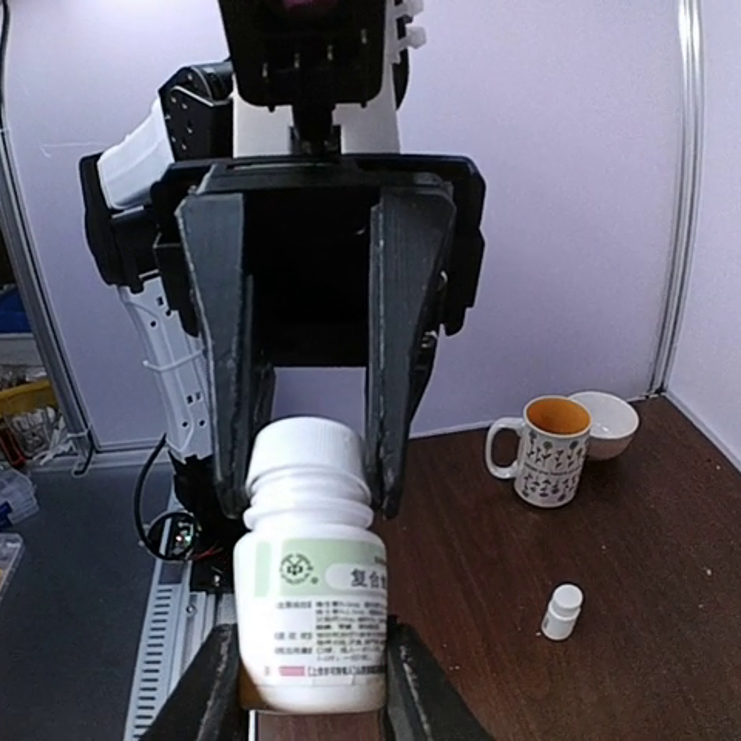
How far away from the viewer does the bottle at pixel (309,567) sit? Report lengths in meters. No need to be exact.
It's 0.08 meters away.
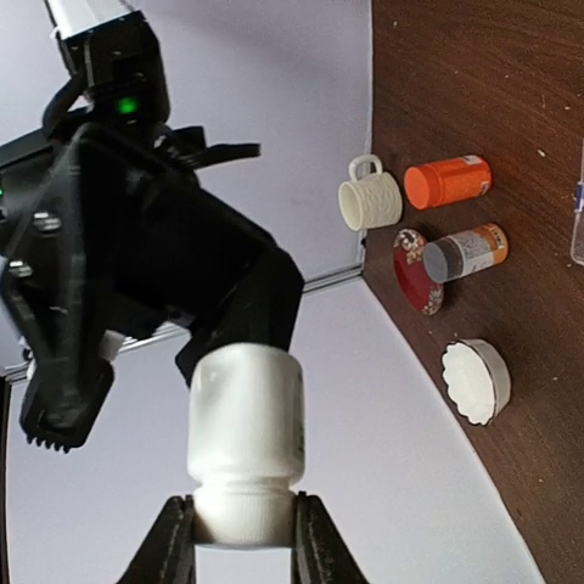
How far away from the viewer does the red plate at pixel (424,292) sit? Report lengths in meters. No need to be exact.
It's 0.68 meters away.
